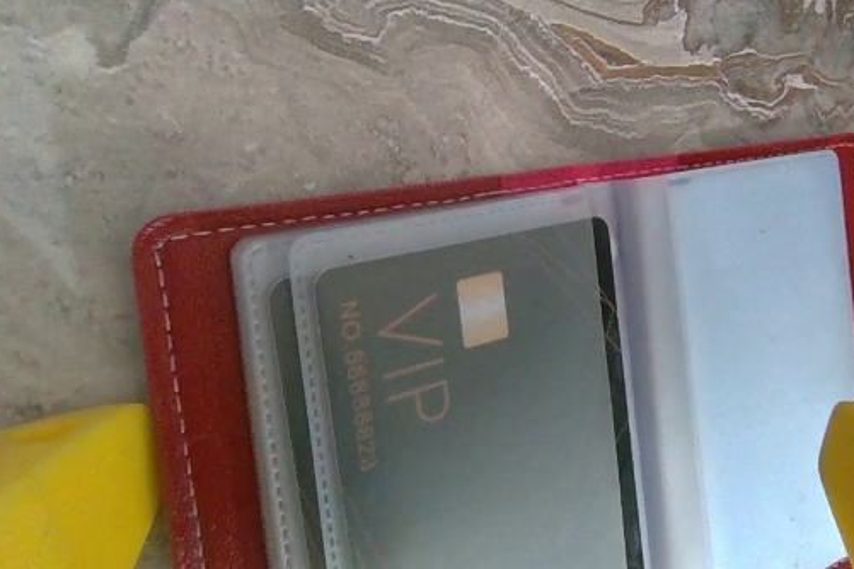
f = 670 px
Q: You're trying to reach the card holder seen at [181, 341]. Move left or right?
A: left
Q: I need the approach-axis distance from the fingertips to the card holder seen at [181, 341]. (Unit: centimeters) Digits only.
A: 0.5
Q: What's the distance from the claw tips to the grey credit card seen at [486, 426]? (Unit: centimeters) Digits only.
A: 1.6
